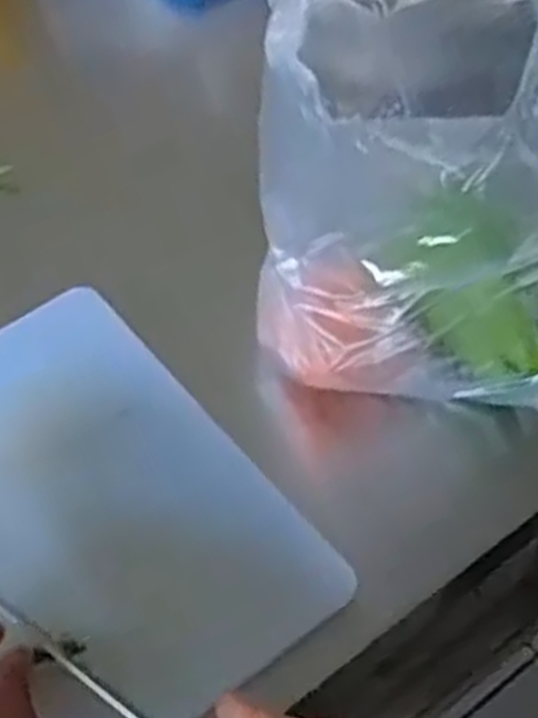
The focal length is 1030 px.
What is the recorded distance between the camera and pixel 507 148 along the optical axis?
0.408 m

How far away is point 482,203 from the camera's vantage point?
416mm

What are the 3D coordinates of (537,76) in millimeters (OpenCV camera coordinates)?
(104, -108, 404)

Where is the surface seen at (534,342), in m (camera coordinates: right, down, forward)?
(0.129, -0.007, 0.498)

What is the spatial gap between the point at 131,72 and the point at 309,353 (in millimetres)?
510

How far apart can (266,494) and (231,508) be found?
0.060ft

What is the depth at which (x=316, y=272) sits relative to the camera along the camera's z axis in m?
0.470

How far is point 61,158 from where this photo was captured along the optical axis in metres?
0.928

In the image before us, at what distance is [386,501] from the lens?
0.575 m

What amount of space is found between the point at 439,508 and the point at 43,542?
0.724ft

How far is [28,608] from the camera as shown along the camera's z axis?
46.5 centimetres

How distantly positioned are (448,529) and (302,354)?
150 millimetres

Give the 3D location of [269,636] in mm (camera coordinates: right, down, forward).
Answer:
(0, 129, 467)

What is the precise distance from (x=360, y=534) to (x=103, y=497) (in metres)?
0.164

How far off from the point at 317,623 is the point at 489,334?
0.161 meters

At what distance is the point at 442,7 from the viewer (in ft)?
1.588

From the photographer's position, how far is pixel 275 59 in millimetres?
426

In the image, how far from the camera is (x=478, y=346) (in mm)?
503
